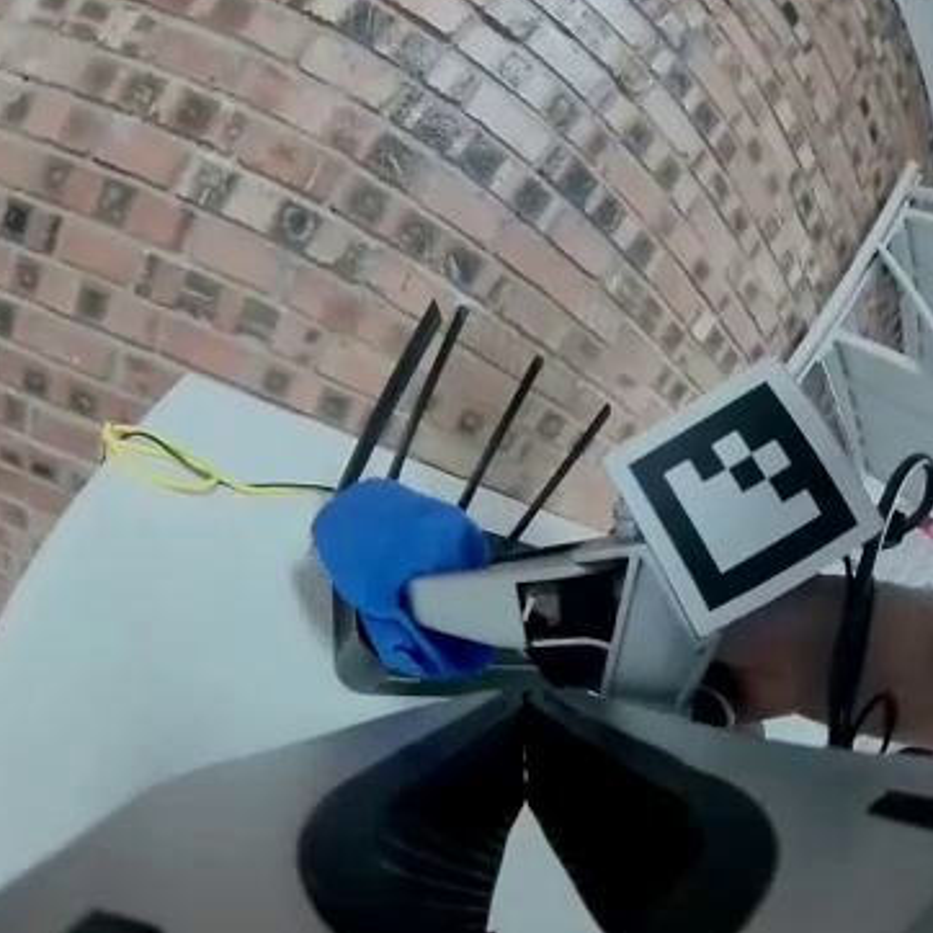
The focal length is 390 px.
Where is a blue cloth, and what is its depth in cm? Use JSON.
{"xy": [382, 537], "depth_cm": 19.6}
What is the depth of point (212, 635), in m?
0.193
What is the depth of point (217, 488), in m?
0.288
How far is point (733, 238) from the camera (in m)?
0.582
